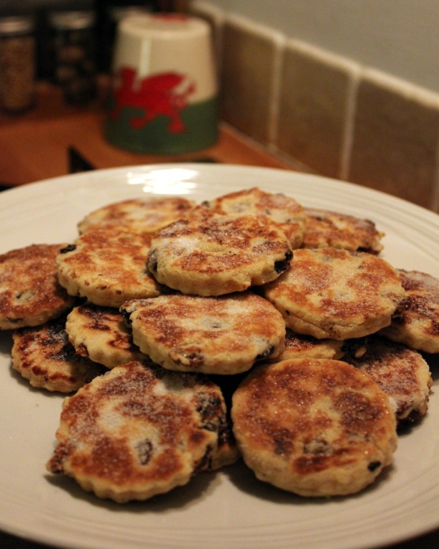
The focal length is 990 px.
> Looking at the picture, what's the actual width of the glass spice jar seen at x=74, y=54?
Approx. 4.1 cm
> Determine the length of the beige wall tile seen at x=315, y=108.
Approx. 10.8 cm
> What would the black jar lid seen at x=72, y=20 measure tip to tip?
Approx. 4.3 cm
> Along whichever side is longest, how long is the glass spice jar seen at x=74, y=54?
Approx. 9.0 cm
